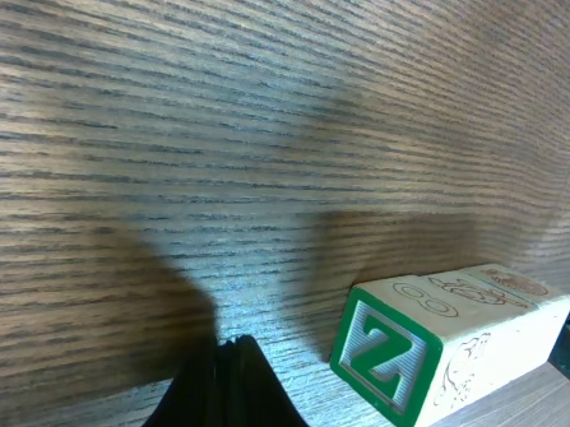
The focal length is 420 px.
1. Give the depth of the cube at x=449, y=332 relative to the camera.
around 4.1 in
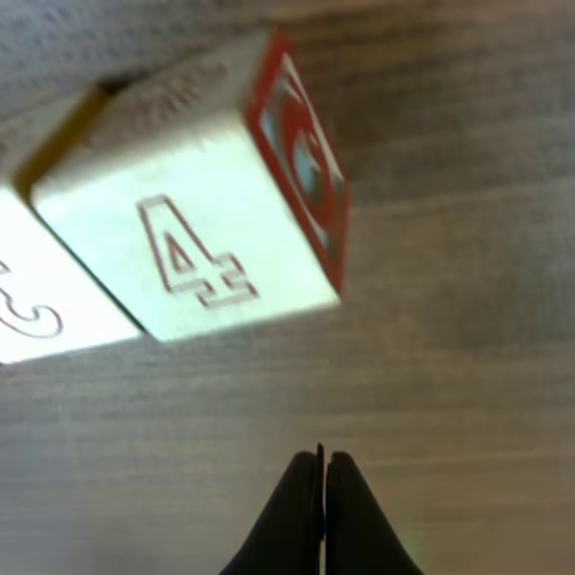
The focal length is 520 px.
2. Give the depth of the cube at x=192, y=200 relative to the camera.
around 2.4 in
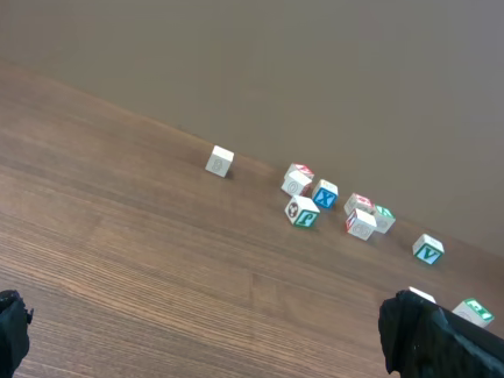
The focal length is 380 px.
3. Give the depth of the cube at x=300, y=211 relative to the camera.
around 19.7 in
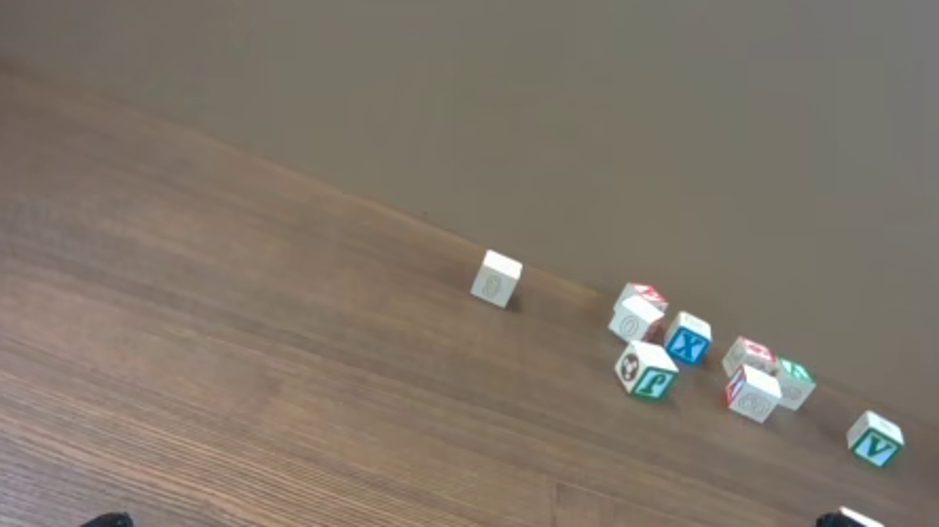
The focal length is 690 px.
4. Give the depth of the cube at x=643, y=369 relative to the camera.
around 19.6 in
